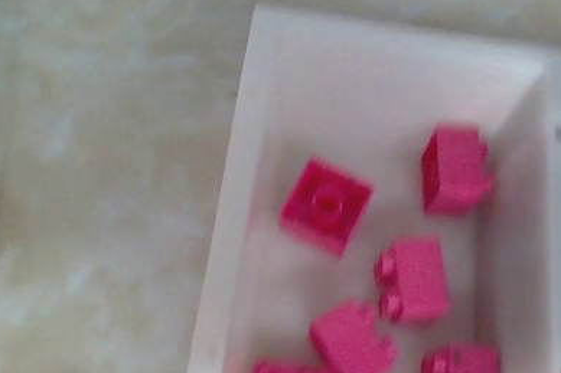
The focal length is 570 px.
**If you read the photo like a line of English text, does the magenta-pink lego at (x=408, y=267) come before or after the middle?**
after

**With the gripper at the image centre, which of its sides is more likely to bump the magenta-pink lego at (x=408, y=267), left or right?**
right

